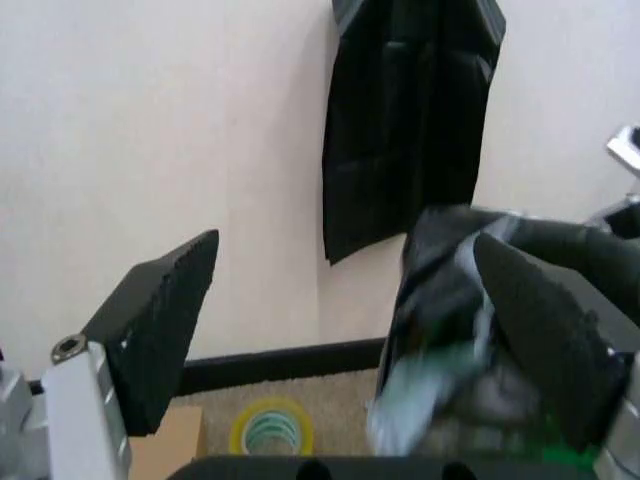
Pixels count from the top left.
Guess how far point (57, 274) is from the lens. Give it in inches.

Roughly 18.8 inches.

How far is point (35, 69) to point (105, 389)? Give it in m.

Roughly 0.489 metres.

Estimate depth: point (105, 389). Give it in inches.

Roughly 2.7 inches.

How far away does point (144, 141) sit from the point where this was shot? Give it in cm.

Roughly 45.3 centimetres.

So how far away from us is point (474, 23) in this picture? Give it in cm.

Roughly 42.6 centimetres.

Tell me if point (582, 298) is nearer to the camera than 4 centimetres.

No.

